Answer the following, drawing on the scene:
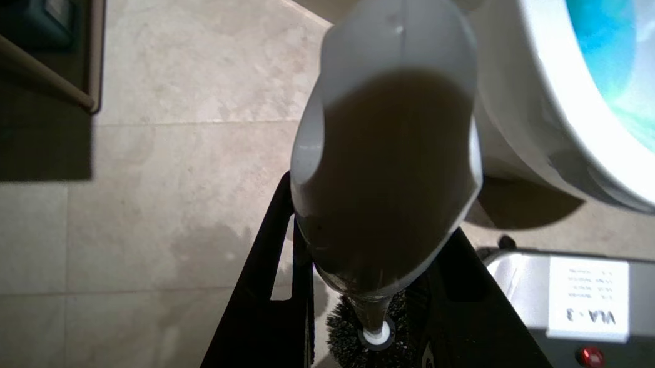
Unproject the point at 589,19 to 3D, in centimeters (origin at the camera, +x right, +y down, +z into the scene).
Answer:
(38.3, -24.1, 60.6)

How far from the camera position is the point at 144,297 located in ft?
2.394

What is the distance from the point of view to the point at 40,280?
723 mm

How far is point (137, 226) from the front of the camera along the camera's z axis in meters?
0.743

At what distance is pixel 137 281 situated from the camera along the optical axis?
73.2 cm

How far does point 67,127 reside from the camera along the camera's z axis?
29.77 inches

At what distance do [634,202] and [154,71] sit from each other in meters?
0.772

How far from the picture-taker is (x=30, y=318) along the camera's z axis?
714 mm

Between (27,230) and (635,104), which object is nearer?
(635,104)

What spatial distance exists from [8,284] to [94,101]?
0.373 meters

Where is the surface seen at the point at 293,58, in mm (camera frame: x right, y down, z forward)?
(-68, -244, 796)

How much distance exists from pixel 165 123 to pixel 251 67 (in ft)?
0.641

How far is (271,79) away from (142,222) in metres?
0.365

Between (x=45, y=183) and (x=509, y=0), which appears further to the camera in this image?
(x=45, y=183)

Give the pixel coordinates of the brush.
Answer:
(386, 156)

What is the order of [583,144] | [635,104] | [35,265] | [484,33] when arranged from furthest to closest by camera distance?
[35,265]
[635,104]
[484,33]
[583,144]

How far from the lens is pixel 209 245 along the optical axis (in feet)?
2.446

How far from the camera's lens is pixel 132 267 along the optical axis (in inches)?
28.91
